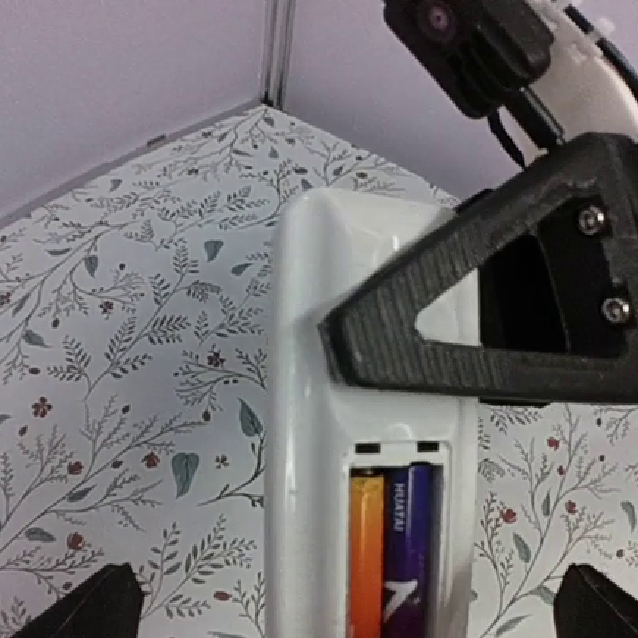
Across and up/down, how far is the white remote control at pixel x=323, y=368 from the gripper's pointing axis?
left 0.5 cm, up 4.2 cm
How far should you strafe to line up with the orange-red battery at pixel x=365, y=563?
right 0.4 cm
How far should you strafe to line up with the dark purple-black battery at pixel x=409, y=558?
right 1.3 cm
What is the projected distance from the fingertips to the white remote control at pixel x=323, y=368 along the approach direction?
2.4 cm
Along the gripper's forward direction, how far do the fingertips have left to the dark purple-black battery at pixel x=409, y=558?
0.7 cm
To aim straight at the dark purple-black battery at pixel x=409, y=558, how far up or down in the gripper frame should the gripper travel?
up 0.6 cm
